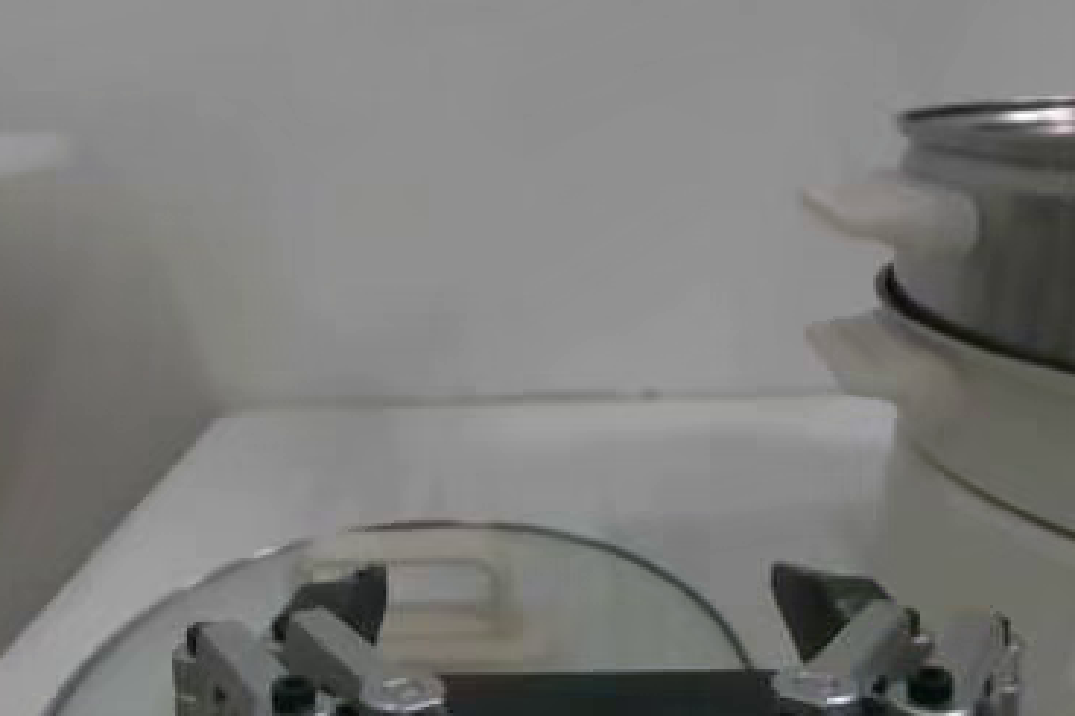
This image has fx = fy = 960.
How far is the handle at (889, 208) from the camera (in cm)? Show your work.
Real size ≈ 5.8 cm
Endpoints: (829, 190), (977, 236)
Size in pixels = √((977 − 829)² + (236 − 190)²) = 155 px
Distance from the camera = focal length × real size / size in pixels = 960 × 5.8 / 155 = 35.9 cm
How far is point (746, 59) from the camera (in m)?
0.647
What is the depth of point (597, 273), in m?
0.693
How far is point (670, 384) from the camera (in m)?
0.717
